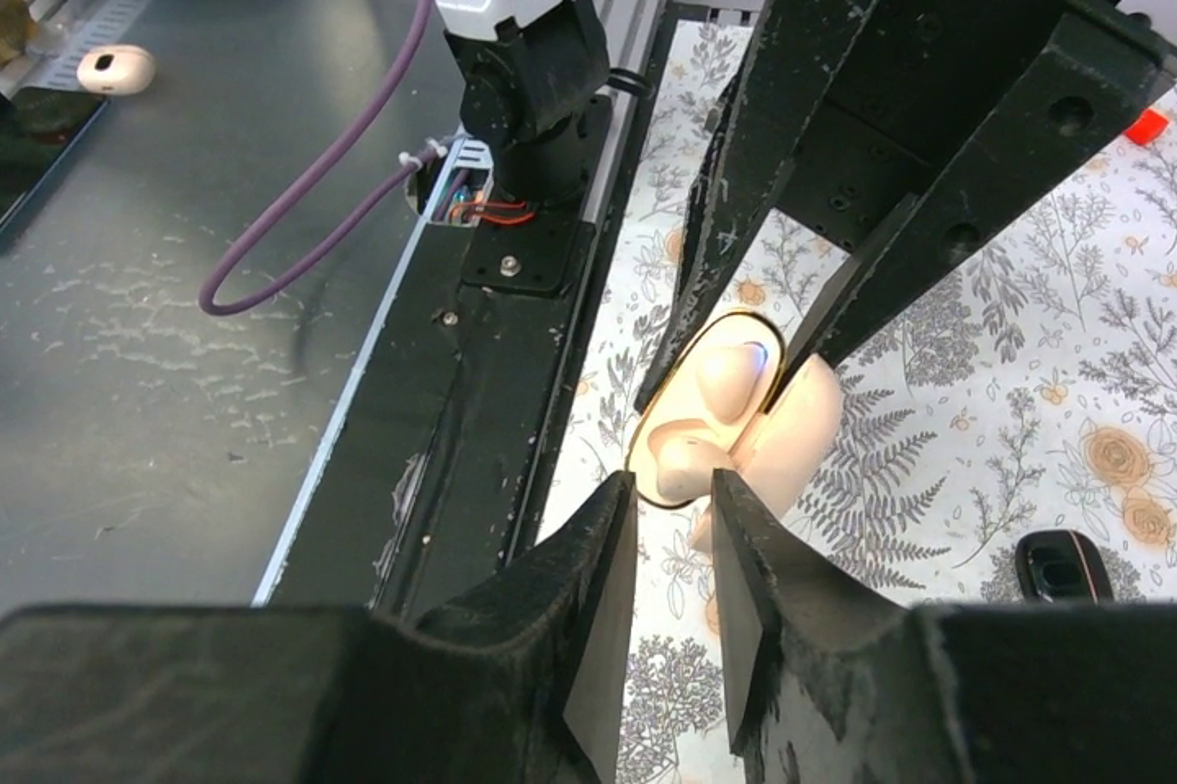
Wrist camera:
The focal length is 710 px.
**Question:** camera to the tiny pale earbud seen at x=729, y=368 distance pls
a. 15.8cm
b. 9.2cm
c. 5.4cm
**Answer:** a

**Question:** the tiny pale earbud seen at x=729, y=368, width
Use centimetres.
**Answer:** 1.4cm

